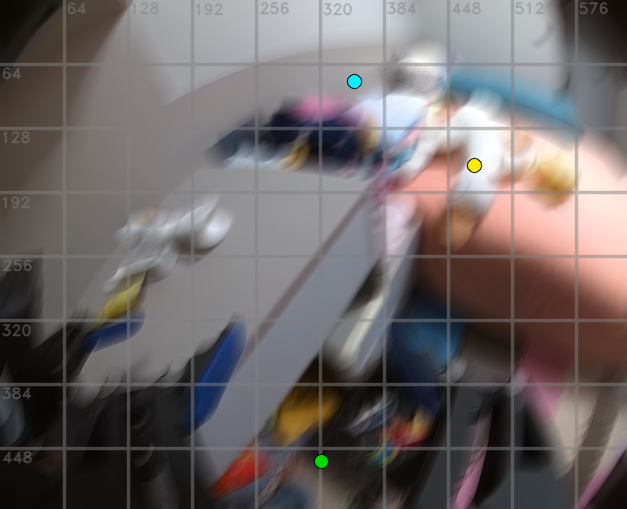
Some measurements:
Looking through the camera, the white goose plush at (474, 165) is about 57.5 centimetres away.
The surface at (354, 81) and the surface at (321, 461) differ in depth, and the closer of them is the surface at (321, 461).
